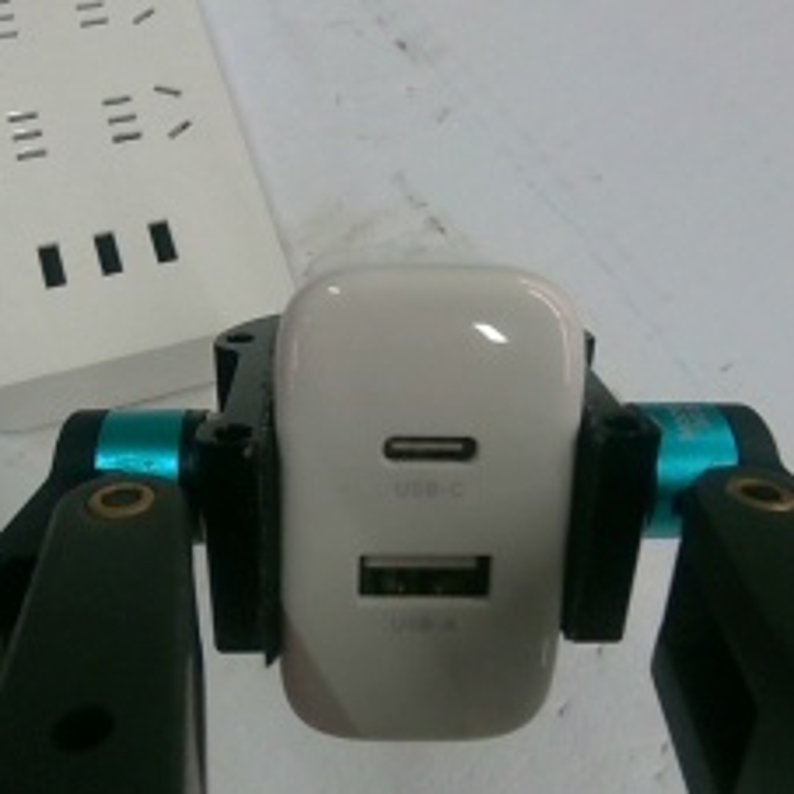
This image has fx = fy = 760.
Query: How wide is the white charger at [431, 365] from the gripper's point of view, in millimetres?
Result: 33 mm
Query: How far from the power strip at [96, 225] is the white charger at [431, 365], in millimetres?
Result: 138 mm
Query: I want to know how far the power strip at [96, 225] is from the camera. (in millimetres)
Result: 194 mm
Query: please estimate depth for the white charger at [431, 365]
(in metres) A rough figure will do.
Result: 0.09 m
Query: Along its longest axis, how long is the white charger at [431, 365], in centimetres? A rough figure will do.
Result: 6 cm
